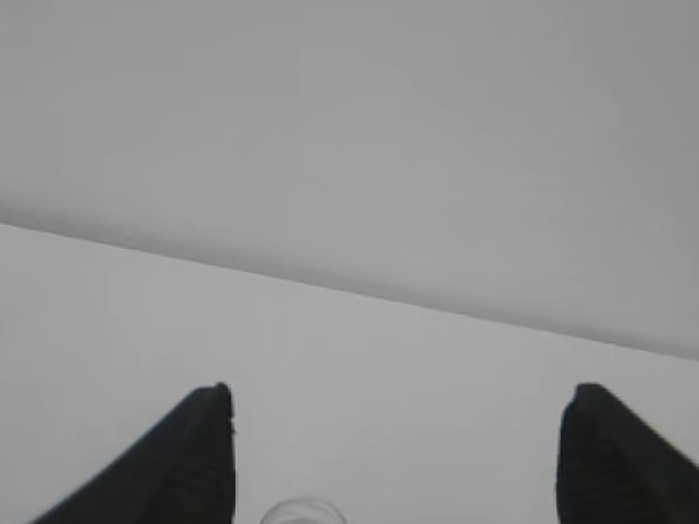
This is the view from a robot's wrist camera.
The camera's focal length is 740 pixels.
Measured from the camera, the closer of pixel column 590, row 35 and pixel column 389, row 175 is pixel column 590, row 35.
Measured from the camera, the closer of pixel column 449, row 492 and pixel column 401, row 234 is pixel column 449, row 492.
The camera's distance to pixel column 579, row 152 comes out to 495 millimetres.
